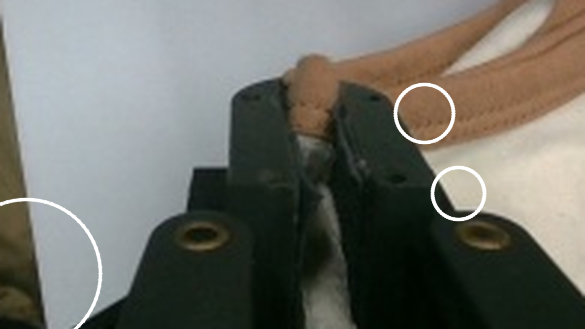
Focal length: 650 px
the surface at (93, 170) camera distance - 0.140 metres
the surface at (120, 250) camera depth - 0.135 metres
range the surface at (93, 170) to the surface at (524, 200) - 0.091 metres
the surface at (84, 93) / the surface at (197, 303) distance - 0.098 metres
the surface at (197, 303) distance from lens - 0.062 metres
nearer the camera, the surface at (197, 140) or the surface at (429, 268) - The surface at (429, 268)
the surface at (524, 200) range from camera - 0.136 metres
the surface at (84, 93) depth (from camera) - 0.146 metres
